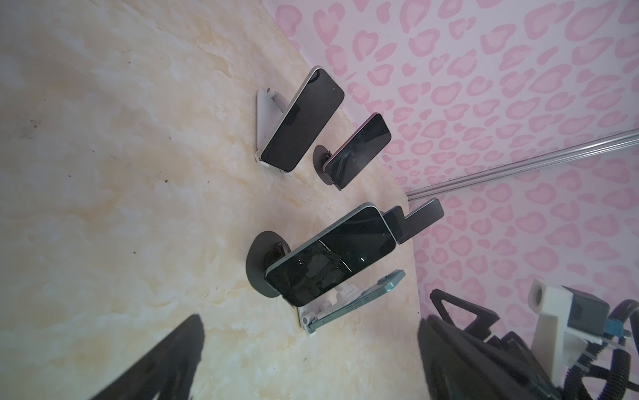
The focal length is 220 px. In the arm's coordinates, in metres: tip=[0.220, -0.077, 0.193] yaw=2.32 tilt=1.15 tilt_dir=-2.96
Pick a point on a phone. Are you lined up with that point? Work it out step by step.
Phone: at (358, 239)
Where the gripper would land, going straight down: (148, 317)
Gap right in the image ≈ 0.141 m
Gap up in the image ≈ 0.071 m
Image right, in the arm's axes = (cos(yaw), sin(yaw)) = (cos(2.32), sin(2.32)) = (-0.681, 0.732)
Image up, in the arm's axes = (-sin(yaw), cos(yaw)) = (-0.732, -0.681)
Move = gap right × image right + gap up × image up = 0.141 × (-0.681, 0.732) + 0.071 × (-0.732, -0.681) = (-0.148, 0.055) m
Goal = tip + move = (0.220, -0.077) + (-0.148, 0.055) = (0.072, -0.022) m
Distance to move = √((-0.148)² + 0.055²) = 0.158 m
Lined up (within 0.02 m)? 0.158 ≥ 0.02, so no
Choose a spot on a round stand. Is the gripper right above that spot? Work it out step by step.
Round stand: at (269, 247)
Where the gripper would land, going straight down: (148, 317)
Gap right in the image ≈ 0.132 m
Gap up in the image ≈ 0.080 m
Image right, in the arm's axes = (cos(yaw), sin(yaw)) = (cos(2.32), sin(2.32)) = (-0.681, 0.732)
Image up, in the arm's axes = (-sin(yaw), cos(yaw)) = (-0.732, -0.681)
Move = gap right × image right + gap up × image up = 0.132 × (-0.681, 0.732) + 0.080 × (-0.732, -0.681) = (-0.148, 0.042) m
Goal = tip + move = (0.220, -0.077) + (-0.148, 0.042) = (0.072, -0.035) m
Distance to move = √((-0.148)² + 0.042²) = 0.154 m
Lined up (within 0.02 m)? 0.154 ≥ 0.02, so no
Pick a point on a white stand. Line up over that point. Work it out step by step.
White stand: at (271, 104)
Where the gripper would land, going straight down: (148, 317)
Gap right in the image ≈ 0.105 m
Gap up in the image ≈ 0.308 m
Image right, in the arm's axes = (cos(yaw), sin(yaw)) = (cos(2.32), sin(2.32)) = (-0.681, 0.732)
Image up, in the arm's axes = (-sin(yaw), cos(yaw)) = (-0.732, -0.681)
Move = gap right × image right + gap up × image up = 0.105 × (-0.681, 0.732) + 0.308 × (-0.732, -0.681) = (-0.297, -0.133) m
Goal = tip + move = (0.220, -0.077) + (-0.297, -0.133) = (-0.077, -0.210) m
Distance to move = √((-0.297)² + (-0.133)²) = 0.325 m
Lined up before moving (within 0.02 m)? 0.325 ≥ 0.02, so no
